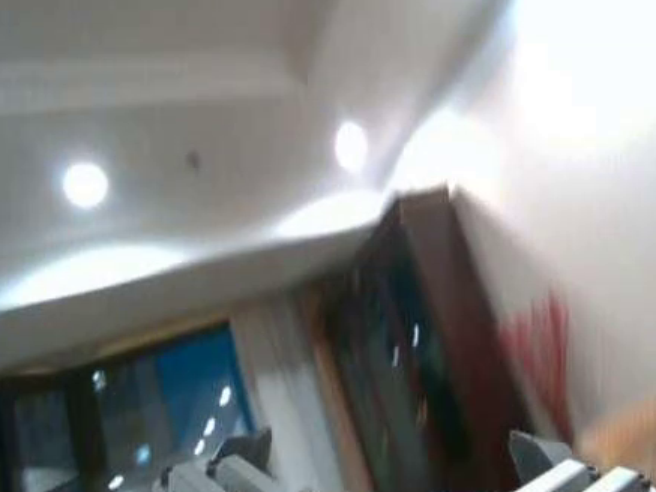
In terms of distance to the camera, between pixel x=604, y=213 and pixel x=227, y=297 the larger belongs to pixel x=227, y=297.
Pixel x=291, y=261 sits 3.8 m from the camera.
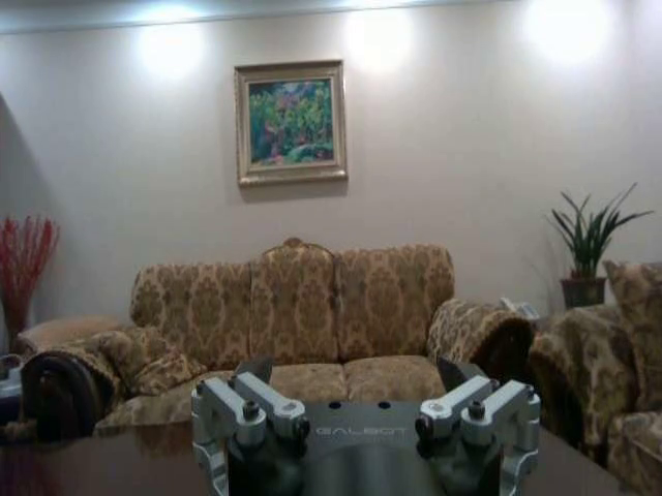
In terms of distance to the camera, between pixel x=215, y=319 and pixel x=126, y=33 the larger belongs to pixel x=126, y=33.
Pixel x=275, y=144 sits 2.4 m from the camera.
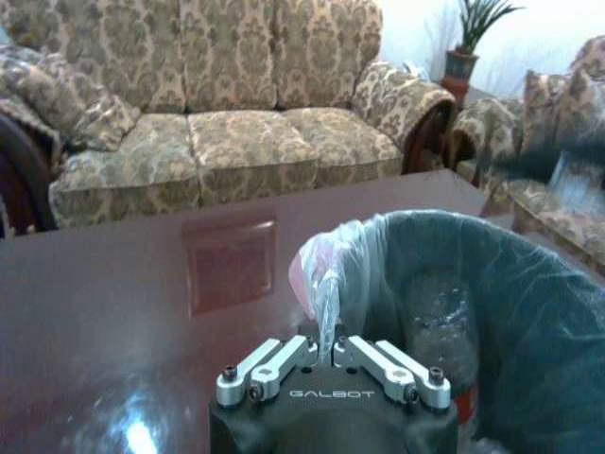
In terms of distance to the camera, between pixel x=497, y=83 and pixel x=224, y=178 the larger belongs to pixel x=497, y=83.
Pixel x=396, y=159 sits 1.7 m from the camera.
